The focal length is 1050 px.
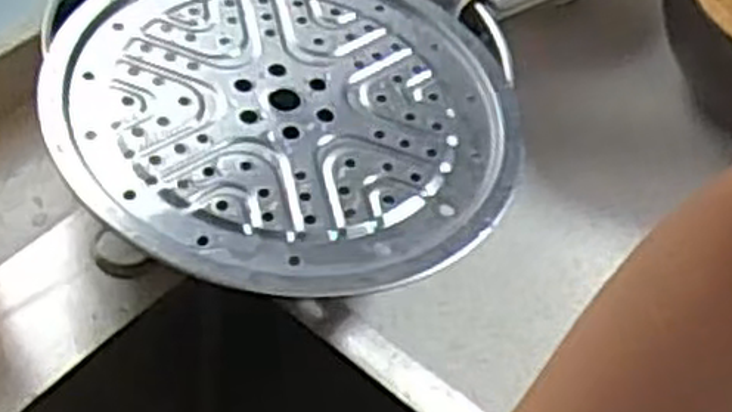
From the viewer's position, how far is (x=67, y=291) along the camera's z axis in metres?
0.555

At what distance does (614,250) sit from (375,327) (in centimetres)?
15.3

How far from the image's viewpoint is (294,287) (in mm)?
466

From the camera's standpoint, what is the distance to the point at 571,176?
2.164ft

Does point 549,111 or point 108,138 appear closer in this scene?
point 108,138

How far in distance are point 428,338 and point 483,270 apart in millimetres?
56

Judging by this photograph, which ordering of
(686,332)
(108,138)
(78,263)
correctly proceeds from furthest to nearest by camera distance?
(78,263)
(108,138)
(686,332)

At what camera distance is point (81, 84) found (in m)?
0.528

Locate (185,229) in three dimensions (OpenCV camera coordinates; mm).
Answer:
(-83, 11, 480)

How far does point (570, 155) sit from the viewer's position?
671mm

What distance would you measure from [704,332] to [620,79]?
389mm

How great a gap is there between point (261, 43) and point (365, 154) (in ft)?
0.307

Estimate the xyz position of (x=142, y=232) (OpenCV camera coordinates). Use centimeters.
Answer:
(-10.1, 1.2, 46.9)

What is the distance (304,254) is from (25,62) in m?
0.235

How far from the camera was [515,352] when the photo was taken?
565mm

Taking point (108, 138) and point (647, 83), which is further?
point (647, 83)

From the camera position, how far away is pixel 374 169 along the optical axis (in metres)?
0.524

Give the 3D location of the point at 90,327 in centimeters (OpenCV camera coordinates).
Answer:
(-14.4, 6.3, 54.1)

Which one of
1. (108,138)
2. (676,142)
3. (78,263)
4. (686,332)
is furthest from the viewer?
(676,142)

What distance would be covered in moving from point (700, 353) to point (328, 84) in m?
0.266

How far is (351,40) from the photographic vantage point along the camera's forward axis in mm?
588

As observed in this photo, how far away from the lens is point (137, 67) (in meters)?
0.539
